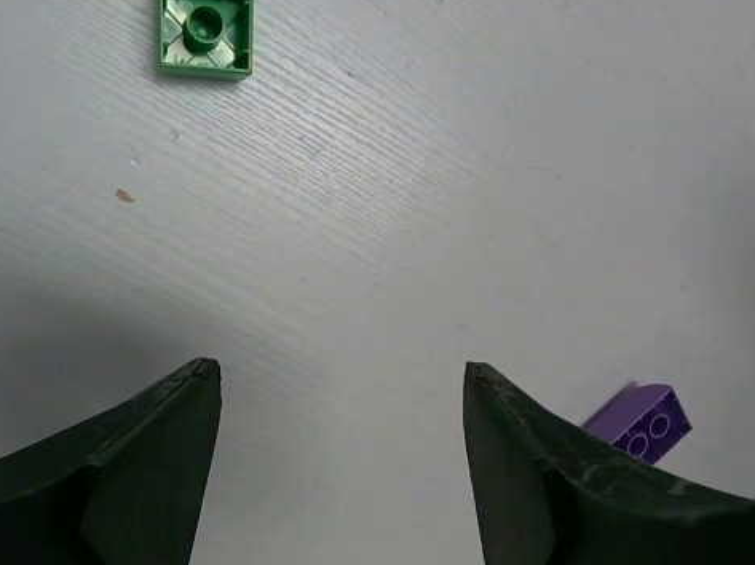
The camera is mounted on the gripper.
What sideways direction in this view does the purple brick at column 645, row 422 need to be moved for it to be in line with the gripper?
left
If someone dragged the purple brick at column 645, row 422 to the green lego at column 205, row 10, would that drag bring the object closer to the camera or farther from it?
closer
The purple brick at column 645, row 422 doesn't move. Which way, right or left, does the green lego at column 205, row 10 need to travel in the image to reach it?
right
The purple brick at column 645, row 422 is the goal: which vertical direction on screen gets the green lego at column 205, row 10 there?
down
